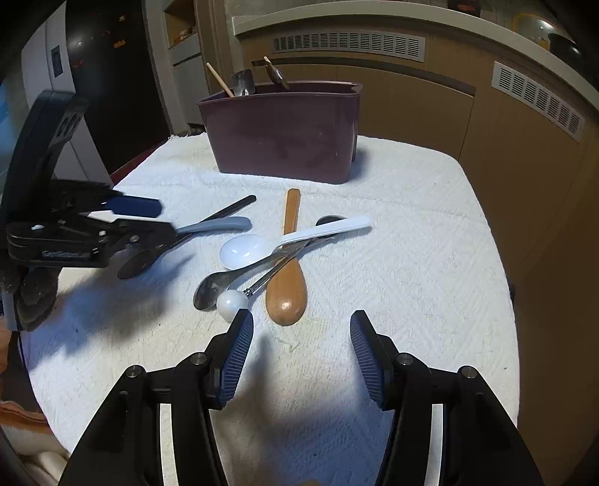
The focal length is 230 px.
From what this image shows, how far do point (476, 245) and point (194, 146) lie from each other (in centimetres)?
46.1

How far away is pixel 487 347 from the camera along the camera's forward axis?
0.122m

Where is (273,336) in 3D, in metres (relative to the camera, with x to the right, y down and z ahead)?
(-0.018, 0.056, 0.148)

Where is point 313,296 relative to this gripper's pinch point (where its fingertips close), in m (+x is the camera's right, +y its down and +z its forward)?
(0.009, -0.005, 0.037)

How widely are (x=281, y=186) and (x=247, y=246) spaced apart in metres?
0.101

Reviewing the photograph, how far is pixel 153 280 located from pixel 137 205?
0.073 meters

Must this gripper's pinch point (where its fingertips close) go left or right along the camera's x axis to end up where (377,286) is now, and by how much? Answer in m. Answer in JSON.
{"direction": "right", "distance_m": 0.057}

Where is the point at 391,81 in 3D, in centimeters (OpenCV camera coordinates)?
(26.6, -50.4, 49.5)

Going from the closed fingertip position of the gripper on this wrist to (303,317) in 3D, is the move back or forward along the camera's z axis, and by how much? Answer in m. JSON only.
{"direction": "forward", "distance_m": 0.027}

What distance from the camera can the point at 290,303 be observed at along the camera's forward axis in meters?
0.155

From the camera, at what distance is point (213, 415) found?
0.112 metres

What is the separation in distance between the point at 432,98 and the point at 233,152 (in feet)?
1.880

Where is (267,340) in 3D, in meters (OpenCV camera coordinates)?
(-0.022, 0.058, 0.147)

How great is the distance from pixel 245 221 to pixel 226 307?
92mm

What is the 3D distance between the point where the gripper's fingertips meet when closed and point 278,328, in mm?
31

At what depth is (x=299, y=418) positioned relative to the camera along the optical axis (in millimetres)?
111

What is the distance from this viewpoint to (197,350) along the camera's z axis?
14.1cm

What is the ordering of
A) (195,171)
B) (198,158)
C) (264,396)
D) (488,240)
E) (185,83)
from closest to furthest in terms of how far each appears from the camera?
(264,396) < (488,240) < (195,171) < (198,158) < (185,83)

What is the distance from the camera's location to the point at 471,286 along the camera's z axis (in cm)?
15.7

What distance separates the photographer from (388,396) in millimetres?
63

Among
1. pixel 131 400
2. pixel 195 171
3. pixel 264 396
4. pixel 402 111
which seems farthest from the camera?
pixel 402 111

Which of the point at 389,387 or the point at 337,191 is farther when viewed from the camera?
the point at 337,191

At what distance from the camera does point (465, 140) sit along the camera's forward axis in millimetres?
461

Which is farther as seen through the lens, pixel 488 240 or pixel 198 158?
pixel 198 158

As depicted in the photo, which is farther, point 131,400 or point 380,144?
point 380,144

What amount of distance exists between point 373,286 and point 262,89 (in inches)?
10.98

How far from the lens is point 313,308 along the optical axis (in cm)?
16.0
